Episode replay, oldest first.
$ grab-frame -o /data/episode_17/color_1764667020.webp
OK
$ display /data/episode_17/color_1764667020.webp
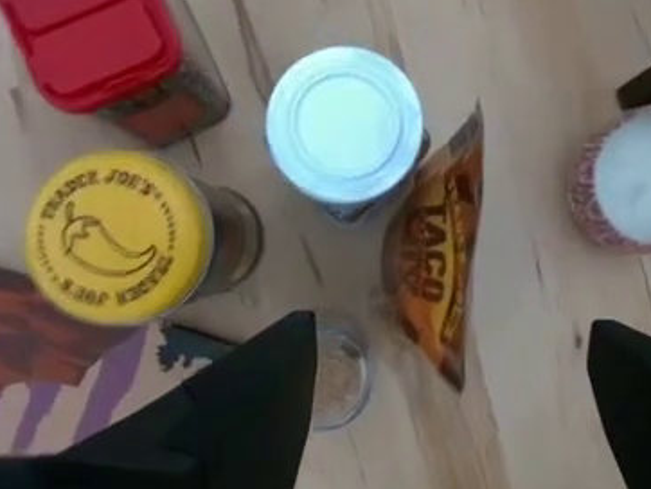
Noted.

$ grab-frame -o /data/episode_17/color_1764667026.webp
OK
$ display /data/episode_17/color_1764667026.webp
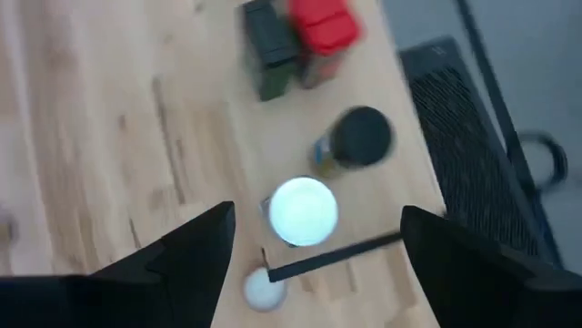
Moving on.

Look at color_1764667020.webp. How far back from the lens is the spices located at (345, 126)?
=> 16.4 centimeters
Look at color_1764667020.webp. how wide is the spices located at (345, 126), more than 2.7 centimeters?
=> yep
